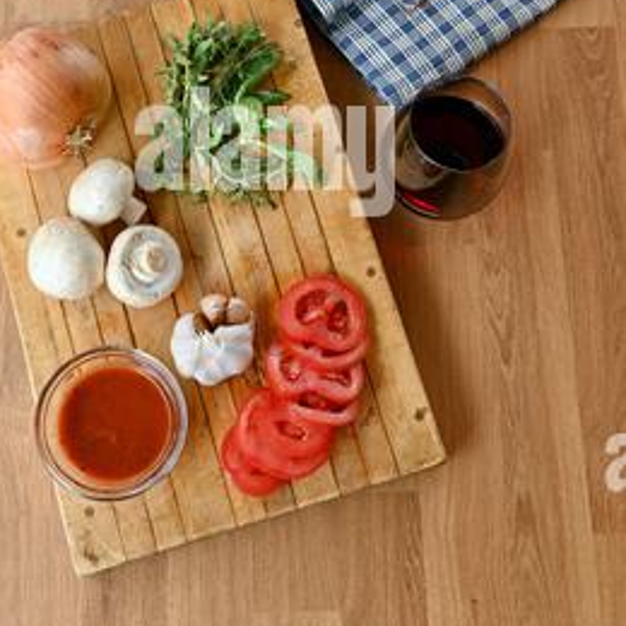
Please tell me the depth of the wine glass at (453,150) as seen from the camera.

48 inches

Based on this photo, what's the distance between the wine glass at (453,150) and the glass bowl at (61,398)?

12 inches

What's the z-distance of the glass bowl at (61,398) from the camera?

46 inches

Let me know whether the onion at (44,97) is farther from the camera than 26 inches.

Yes

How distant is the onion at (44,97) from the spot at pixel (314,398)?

10 inches

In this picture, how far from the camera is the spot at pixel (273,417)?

46 inches

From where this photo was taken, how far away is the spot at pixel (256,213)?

48 inches

